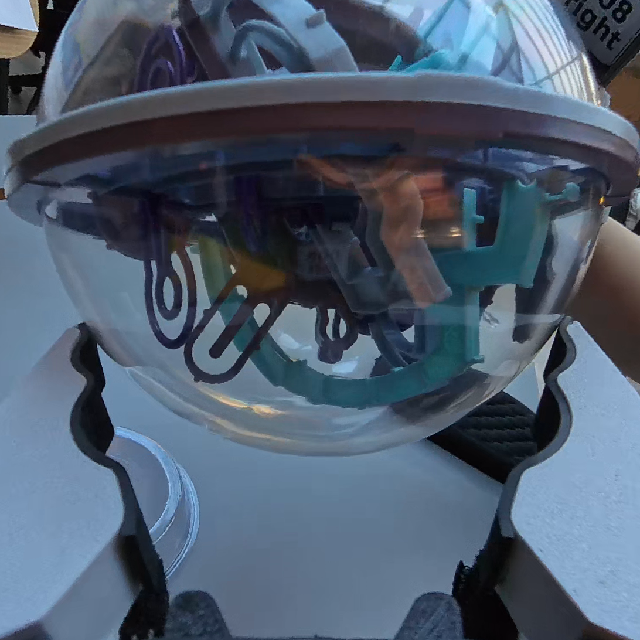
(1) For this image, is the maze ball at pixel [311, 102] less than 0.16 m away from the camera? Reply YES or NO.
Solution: YES
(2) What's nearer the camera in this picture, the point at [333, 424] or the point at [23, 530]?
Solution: the point at [23, 530]
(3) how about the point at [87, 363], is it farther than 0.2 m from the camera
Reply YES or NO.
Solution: NO
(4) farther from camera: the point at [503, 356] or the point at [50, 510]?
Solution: the point at [503, 356]
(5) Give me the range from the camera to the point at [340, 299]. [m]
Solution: 0.087 m
